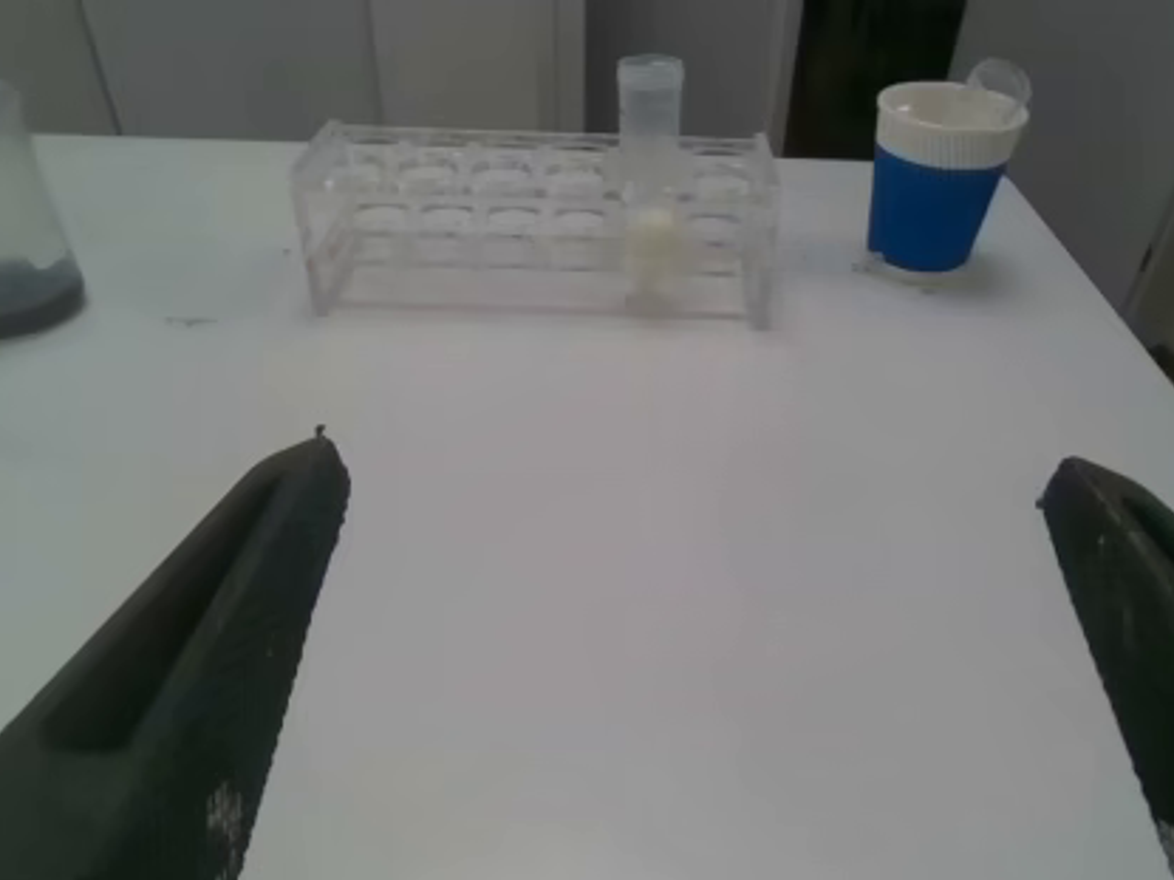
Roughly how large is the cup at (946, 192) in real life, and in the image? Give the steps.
True size ≈ 10.2 cm
Edge pixels: (941, 272), (955, 83)
Apparent size = sqrt((955 - 941)^2 + (272 - 83)^2) = 190 px
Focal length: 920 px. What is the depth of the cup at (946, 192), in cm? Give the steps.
Distance from the camera = focal length * true size / apparent size = 920 * 10.2 / 190 = 49.4 cm
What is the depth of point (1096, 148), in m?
1.49
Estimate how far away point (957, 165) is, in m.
0.47
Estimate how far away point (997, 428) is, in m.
0.42
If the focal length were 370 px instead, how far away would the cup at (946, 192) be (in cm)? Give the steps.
Distance from the camera = focal length * true size / apparent size = 370 * 10.2 / 190 = 19.9 cm
